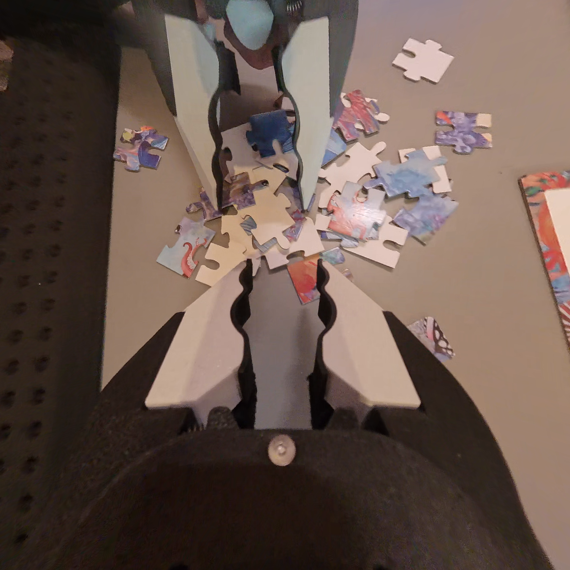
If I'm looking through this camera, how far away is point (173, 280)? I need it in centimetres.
20.2 centimetres
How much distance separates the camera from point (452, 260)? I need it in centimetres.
19.2 centimetres
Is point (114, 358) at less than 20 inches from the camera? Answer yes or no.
Yes
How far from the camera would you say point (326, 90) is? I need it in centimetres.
13.3 centimetres
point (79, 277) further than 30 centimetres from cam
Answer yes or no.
No
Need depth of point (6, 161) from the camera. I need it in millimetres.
209 millimetres
